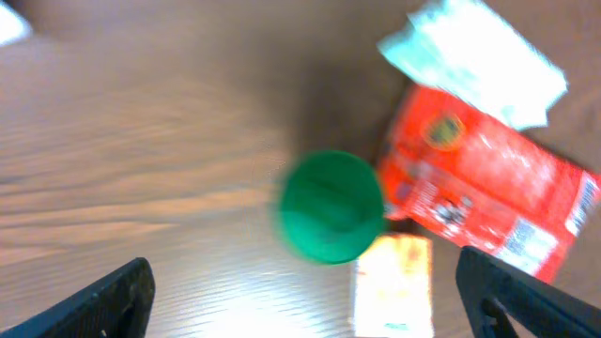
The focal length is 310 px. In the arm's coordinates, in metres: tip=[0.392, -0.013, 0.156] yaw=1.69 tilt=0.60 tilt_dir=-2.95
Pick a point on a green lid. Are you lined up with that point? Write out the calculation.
Green lid: pixel (332, 223)
Spot straight below the gripper: (305, 252)
Offset right in the image ≈ 0.015 m
Offset up in the image ≈ 0.016 m
Image right, in the arm's axes = (cos(yaw), sin(yaw)) = (cos(1.69), sin(1.69)) = (-0.119, 0.993)
Image up, in the arm's axes = (-sin(yaw), cos(yaw)) = (-0.993, -0.119)
Move = offset right * image right + offset up * image up = 0.015 * (-0.119, 0.993) + 0.016 * (-0.993, -0.119) = (-0.018, 0.013) m
Target = tip + move = (0.392, -0.013) + (-0.018, 0.013) = (0.374, 0.000) m
Length of the move = sqrt((-0.018)^2 + 0.013^2) = 0.022 m
Lined up (within 0.02 m)? 0.022 >= 0.02, so no
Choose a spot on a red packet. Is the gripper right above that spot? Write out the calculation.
Red packet: pixel (501, 197)
Spot straight below the gripper: (305, 252)
Offset right in the image ≈ 0.139 m
Offset up in the image ≈ 0.035 m
Image right, in the arm's axes = (cos(yaw), sin(yaw)) = (cos(1.69), sin(1.69)) = (-0.119, 0.993)
Image up, in the arm's axes = (-sin(yaw), cos(yaw)) = (-0.993, -0.119)
Move = offset right * image right + offset up * image up = 0.139 * (-0.119, 0.993) + 0.035 * (-0.993, -0.119) = (-0.051, 0.134) m
Target = tip + move = (0.392, -0.013) + (-0.051, 0.134) = (0.341, 0.121) m
Length of the move = sqrt((-0.051)^2 + 0.134^2) = 0.143 m
Lined up (within 0.02 m)? 0.143 >= 0.02, so no
